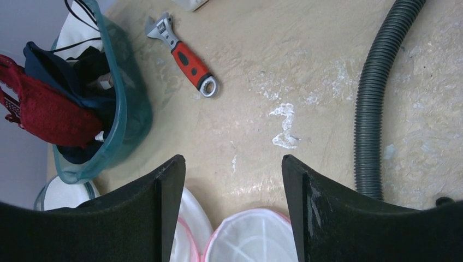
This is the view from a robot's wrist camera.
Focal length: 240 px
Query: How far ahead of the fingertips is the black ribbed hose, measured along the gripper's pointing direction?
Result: 3.3 cm.
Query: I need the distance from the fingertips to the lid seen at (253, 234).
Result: I estimate 18.8 cm.
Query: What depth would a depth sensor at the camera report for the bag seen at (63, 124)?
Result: Roughly 38.8 cm.
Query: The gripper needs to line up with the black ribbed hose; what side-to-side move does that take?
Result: Just about 12.6 cm right.
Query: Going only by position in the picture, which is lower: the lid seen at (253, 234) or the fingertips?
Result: In the picture, the lid seen at (253, 234) appears lower than the fingertips.
